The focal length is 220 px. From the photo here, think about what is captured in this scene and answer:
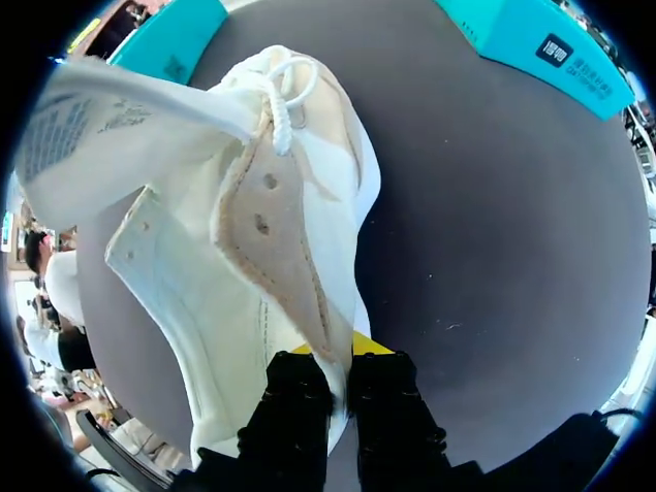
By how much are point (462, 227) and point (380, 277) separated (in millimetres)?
76

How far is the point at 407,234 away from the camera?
154 millimetres

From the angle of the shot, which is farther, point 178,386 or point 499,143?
point 178,386

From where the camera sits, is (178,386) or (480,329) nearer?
(480,329)

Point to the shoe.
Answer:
[255,236]

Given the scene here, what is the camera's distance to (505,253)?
0.137m

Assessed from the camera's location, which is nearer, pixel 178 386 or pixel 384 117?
pixel 384 117

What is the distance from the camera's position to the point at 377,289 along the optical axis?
15.6 centimetres

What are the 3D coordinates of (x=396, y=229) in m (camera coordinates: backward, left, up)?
(-0.155, -0.050, 0.012)

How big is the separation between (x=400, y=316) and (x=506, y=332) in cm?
10.7

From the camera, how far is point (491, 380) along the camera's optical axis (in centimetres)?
13.1

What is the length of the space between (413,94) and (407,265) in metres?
0.158

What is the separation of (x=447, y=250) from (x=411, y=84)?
0.162 meters

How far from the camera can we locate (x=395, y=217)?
0.511 feet

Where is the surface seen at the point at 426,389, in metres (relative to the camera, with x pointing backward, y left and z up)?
(-0.144, -0.083, -0.124)

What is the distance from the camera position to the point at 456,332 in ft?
0.467

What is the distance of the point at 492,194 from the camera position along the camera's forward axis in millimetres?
140

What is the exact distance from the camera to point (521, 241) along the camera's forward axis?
13.3 cm
